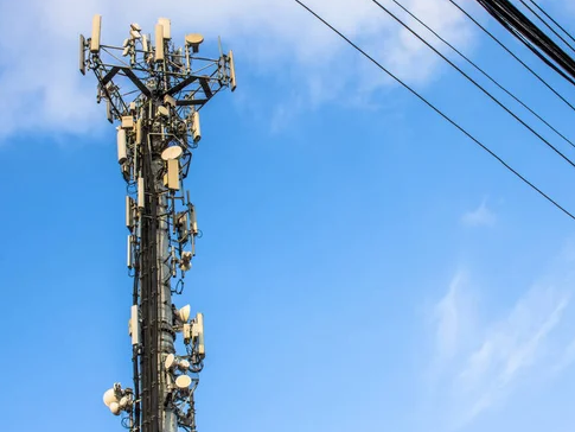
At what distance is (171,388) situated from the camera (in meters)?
12.8

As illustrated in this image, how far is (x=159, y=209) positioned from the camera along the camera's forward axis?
577 inches

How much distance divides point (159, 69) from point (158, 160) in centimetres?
162

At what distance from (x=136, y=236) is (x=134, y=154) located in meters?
1.50

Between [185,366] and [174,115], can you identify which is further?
[174,115]

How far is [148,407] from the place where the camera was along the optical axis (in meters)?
12.7

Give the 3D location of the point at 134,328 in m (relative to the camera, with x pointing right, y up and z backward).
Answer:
(-2.19, -1.61, -13.29)

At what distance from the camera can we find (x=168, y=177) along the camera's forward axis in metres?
14.7

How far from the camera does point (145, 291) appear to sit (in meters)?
13.9

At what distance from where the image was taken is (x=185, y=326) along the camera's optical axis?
13654mm

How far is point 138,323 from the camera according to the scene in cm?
1337

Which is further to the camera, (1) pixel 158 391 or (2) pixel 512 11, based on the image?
(1) pixel 158 391

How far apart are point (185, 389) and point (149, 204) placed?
321 cm

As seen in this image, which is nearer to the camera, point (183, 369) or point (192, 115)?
point (183, 369)

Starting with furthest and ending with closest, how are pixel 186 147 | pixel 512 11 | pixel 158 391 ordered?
1. pixel 186 147
2. pixel 158 391
3. pixel 512 11

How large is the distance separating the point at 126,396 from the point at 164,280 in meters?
1.88

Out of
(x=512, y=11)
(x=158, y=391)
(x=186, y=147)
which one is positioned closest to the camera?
(x=512, y=11)

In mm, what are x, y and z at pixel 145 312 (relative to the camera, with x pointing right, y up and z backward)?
(-2082, -1415, -13574)

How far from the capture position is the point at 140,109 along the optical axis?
51.6ft

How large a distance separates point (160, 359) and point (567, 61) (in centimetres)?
694

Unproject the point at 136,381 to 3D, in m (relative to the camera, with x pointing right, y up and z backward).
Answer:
(-2.13, -2.34, -13.14)

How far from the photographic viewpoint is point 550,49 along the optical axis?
9334 millimetres

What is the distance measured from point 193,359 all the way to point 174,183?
2.92 metres
